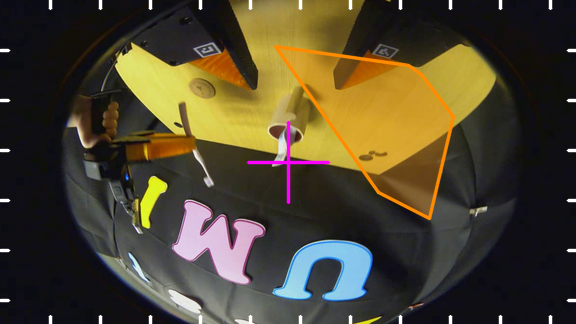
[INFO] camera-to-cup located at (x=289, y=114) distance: 23 centimetres
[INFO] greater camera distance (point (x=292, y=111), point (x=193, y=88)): point (x=193, y=88)
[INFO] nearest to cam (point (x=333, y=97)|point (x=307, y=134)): point (x=333, y=97)
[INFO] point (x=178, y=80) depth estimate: 29 centimetres
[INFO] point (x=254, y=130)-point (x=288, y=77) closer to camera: point (x=288, y=77)
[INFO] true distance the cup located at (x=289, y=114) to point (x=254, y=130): 29 centimetres
